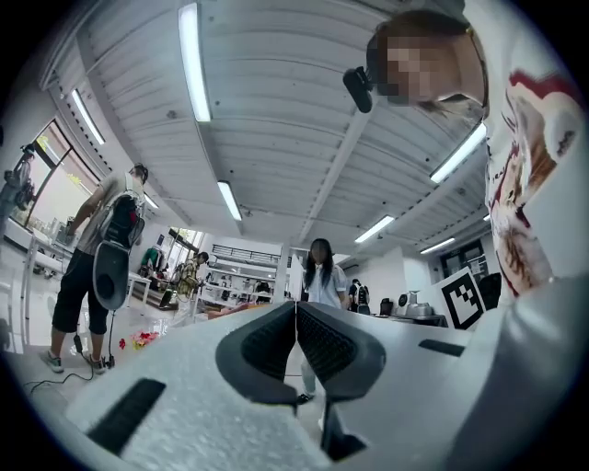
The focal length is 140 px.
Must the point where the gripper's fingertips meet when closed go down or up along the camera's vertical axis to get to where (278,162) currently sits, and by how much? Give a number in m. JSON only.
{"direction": "up", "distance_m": 1.184}

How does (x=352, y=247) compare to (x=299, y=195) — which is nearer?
(x=299, y=195)

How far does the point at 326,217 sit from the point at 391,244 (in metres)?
2.740

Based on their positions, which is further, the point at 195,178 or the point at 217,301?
the point at 217,301

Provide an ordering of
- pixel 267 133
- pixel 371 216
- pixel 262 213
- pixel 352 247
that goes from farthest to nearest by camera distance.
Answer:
pixel 352 247 > pixel 262 213 > pixel 371 216 > pixel 267 133

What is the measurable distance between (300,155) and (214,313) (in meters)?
2.800

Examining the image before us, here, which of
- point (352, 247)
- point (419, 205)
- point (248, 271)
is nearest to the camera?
point (419, 205)

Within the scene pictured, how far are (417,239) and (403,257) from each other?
73.8cm

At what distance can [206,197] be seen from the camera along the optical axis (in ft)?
9.614

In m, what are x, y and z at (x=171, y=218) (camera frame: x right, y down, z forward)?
(-4.201, -0.536, 3.865)

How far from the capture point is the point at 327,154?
1.807 m

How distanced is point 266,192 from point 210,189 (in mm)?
1264

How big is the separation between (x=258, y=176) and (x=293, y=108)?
4.225 ft

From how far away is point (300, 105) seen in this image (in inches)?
49.00

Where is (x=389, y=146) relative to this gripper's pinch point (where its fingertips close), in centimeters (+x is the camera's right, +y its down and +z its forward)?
(132.4, -126.2, 138.5)

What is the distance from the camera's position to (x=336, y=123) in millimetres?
1392

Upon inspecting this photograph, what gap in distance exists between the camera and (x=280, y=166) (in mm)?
2089

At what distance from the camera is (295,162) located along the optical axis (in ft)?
6.572

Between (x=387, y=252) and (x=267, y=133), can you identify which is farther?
(x=387, y=252)

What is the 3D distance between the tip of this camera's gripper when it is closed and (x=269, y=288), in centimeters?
433.2

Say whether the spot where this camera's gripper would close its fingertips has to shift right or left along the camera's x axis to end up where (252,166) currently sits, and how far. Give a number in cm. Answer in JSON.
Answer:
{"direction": "left", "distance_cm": 68.8}

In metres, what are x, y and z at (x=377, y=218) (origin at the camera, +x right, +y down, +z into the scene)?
(2.035, -0.374, 3.023)

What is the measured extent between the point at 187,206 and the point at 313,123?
3.801 meters

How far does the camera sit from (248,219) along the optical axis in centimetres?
373.9

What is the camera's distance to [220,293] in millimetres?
3375

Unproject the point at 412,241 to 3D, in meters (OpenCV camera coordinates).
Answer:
(3.916, 0.248, 3.711)

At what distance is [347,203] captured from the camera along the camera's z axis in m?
2.718
